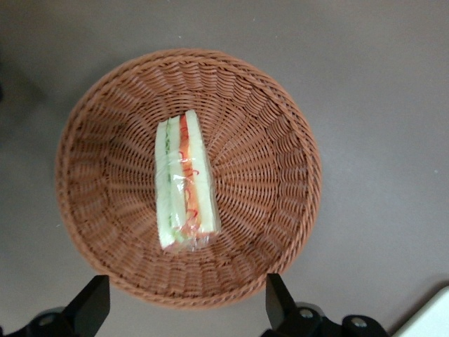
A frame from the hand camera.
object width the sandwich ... 0.055 m
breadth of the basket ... 0.291 m
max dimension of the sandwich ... 0.146 m
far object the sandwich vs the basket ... the basket
